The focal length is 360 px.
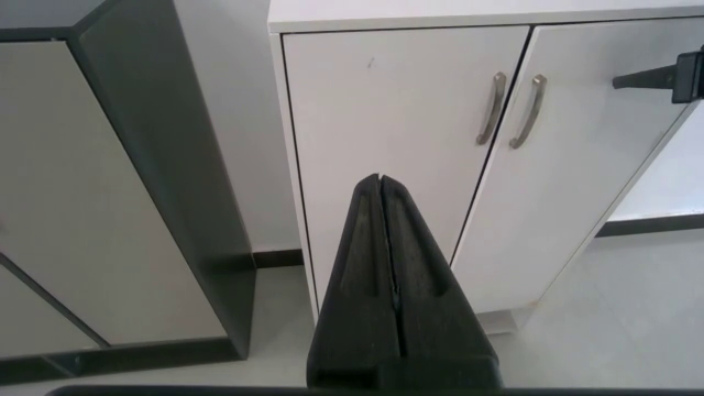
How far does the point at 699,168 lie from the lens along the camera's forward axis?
99.0 cm

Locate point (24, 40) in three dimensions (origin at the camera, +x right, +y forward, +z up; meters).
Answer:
(-0.294, 0.321, 0.146)

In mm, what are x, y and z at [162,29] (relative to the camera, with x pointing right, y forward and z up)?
(-266, 501, 245)

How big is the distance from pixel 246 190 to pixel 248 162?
0.281 ft

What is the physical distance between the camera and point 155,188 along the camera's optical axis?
46.3 centimetres

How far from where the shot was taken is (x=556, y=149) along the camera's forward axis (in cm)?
51.9

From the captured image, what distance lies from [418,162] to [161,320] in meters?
0.572

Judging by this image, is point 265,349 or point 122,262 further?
point 265,349

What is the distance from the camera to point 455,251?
672 millimetres

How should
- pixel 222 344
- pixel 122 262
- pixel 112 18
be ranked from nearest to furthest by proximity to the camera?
pixel 112 18, pixel 122 262, pixel 222 344

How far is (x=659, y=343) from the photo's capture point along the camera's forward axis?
91.7cm

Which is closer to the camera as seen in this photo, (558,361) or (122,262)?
(122,262)

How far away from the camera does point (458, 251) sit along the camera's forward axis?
2.206 feet

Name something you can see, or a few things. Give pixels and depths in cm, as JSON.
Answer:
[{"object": "floor", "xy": [616, 319], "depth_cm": 95.3}, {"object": "dark skirting strip", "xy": [649, 224], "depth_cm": 112.7}]

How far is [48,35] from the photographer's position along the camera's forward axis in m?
0.321

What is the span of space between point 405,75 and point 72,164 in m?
0.400

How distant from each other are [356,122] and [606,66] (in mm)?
312

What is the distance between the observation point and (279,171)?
805 mm
